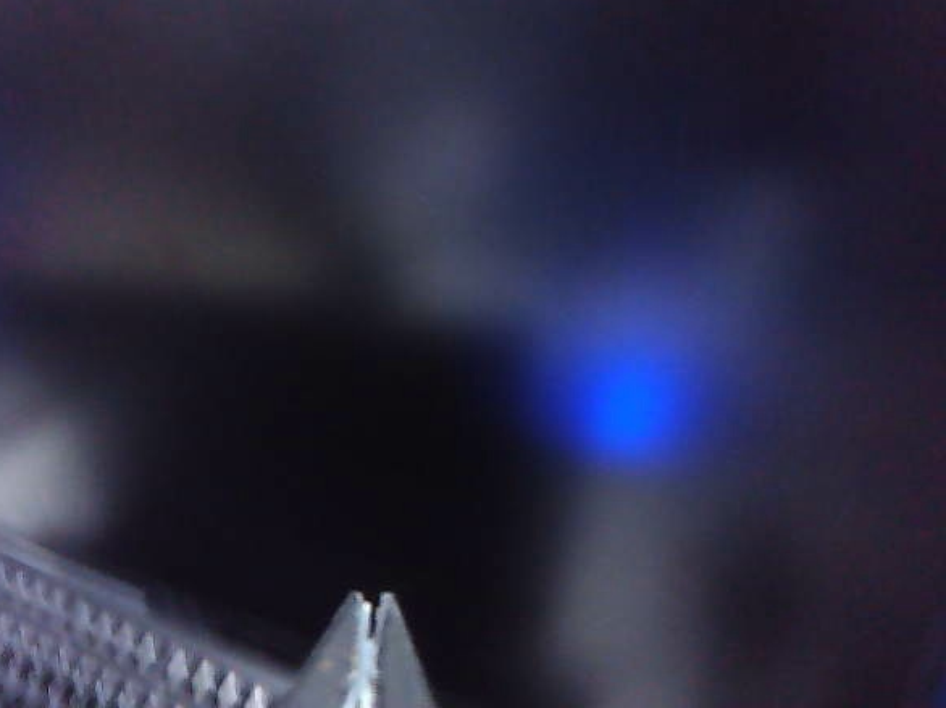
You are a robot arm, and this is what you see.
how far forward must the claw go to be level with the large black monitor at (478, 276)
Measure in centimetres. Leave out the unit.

13.0

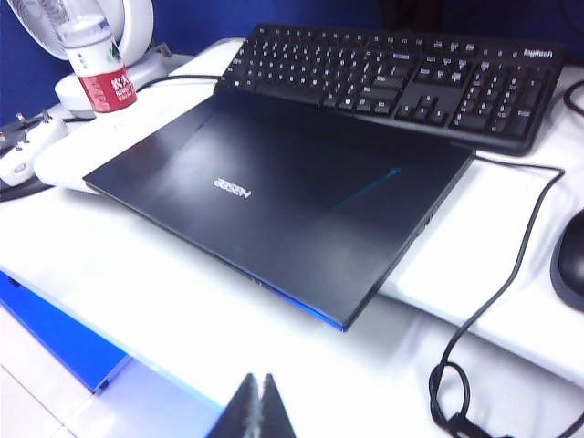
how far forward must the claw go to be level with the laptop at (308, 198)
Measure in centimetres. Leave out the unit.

27.8

